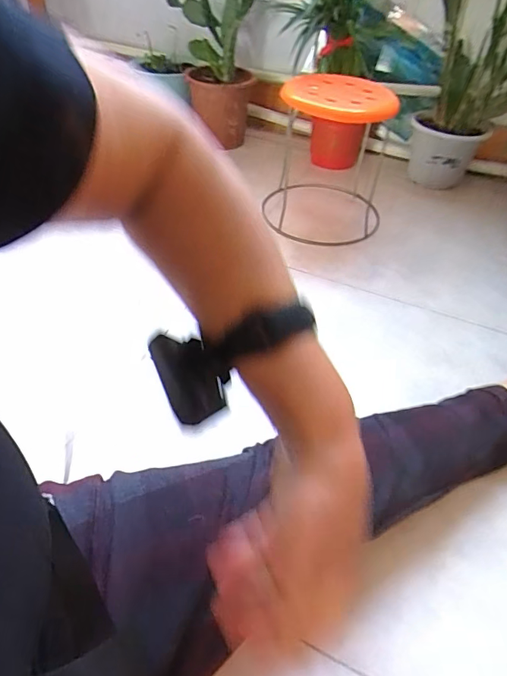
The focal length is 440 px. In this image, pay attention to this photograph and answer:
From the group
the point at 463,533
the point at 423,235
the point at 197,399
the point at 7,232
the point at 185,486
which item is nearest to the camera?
the point at 7,232

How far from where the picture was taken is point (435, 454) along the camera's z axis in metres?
0.504

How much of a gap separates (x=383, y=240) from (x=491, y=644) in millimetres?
775

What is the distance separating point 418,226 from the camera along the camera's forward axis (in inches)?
42.72

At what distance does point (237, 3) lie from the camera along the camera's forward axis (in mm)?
1151

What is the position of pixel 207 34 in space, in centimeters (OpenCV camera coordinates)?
(-12.4, -81.8, 117.7)

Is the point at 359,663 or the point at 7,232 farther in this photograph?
the point at 359,663

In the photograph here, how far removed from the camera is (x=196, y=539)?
0.374 metres

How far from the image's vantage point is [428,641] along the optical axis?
0.455 m

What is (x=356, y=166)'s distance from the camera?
120.4cm

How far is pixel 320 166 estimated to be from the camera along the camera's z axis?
4.054ft

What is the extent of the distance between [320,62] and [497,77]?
0.436m

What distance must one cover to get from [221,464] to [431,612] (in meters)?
0.284

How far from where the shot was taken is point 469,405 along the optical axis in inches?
23.21

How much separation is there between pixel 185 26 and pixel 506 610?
4.772 ft

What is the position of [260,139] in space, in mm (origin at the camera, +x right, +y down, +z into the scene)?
(21, -650, 1430)

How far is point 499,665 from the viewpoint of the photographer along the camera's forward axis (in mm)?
447

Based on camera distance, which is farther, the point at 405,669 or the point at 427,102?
the point at 427,102

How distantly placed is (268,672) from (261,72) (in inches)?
58.46

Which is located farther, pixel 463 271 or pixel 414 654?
pixel 463 271

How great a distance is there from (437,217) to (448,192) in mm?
138

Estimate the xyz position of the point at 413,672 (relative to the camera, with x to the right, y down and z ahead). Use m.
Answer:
(0.160, 0.334, 0.436)

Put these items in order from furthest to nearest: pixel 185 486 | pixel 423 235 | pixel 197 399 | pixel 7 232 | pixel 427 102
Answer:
pixel 427 102
pixel 423 235
pixel 185 486
pixel 197 399
pixel 7 232
